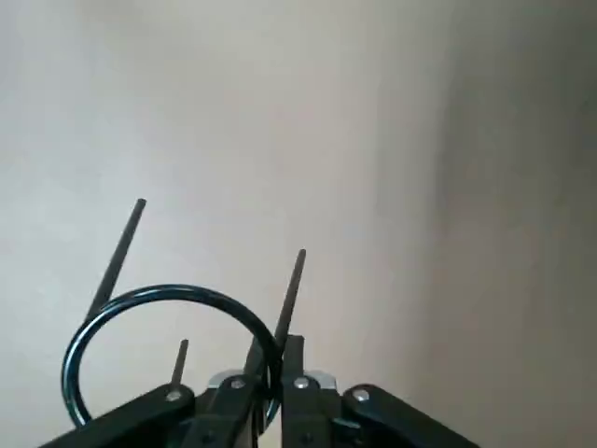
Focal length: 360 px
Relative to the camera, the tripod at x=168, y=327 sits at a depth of 15.3 in.
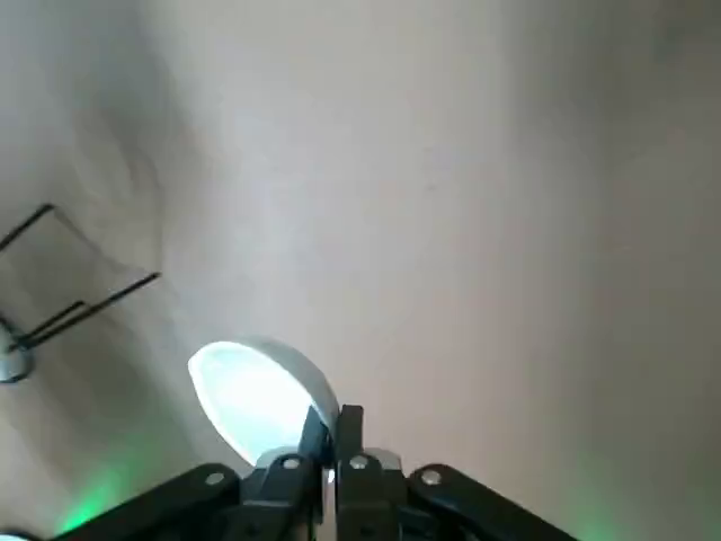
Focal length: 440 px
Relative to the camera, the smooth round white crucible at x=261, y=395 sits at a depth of 6.6 in.
